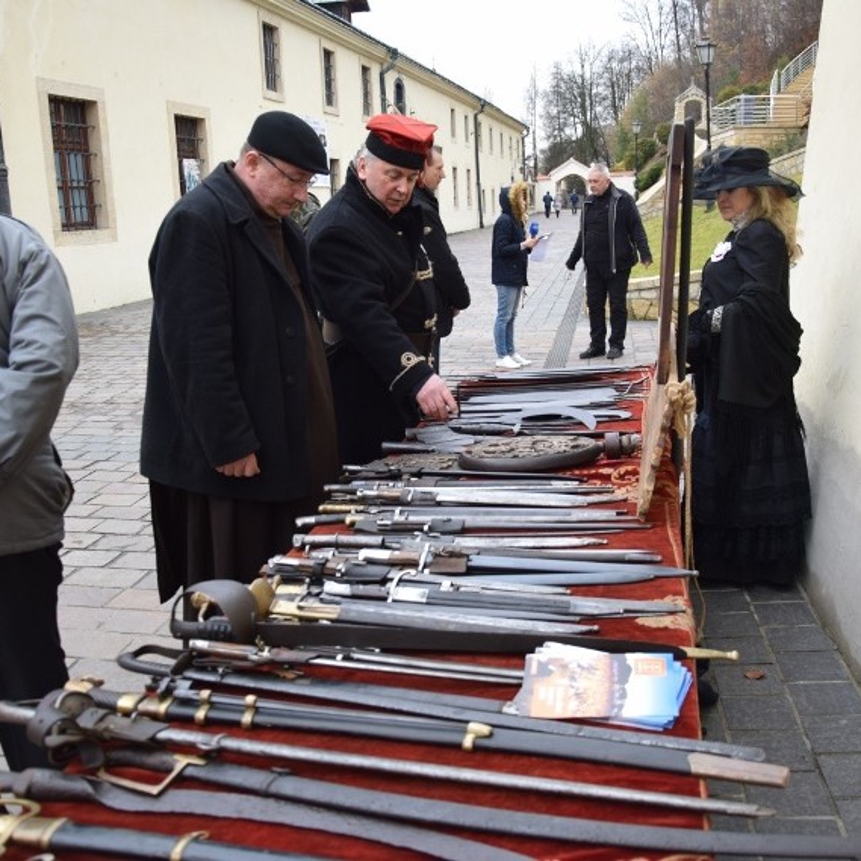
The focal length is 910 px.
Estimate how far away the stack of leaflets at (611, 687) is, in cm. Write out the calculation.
Edges: (523, 678), (687, 695)
True span ~ 27.9 cm
Span in the image = sqrt((687 - 523)**2 + (695 - 678)**2) = 165 px
Distance from the camera = focal length * true span / span in the image = 910 * 27.9 / 165 = 153.9 cm
